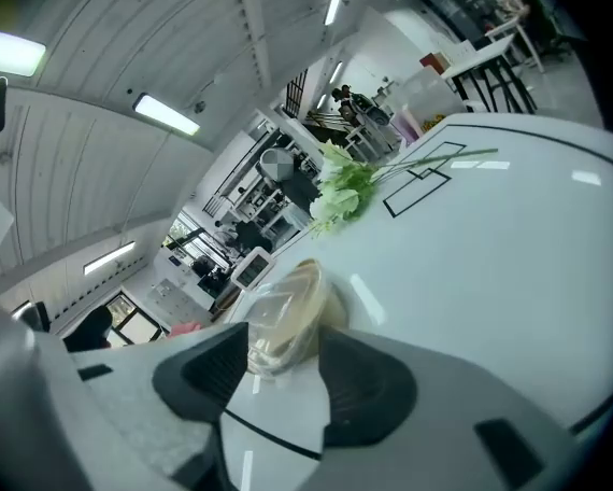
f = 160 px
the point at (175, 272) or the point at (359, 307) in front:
the point at (359, 307)
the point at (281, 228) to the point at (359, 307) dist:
3.96m
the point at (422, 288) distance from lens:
0.12m
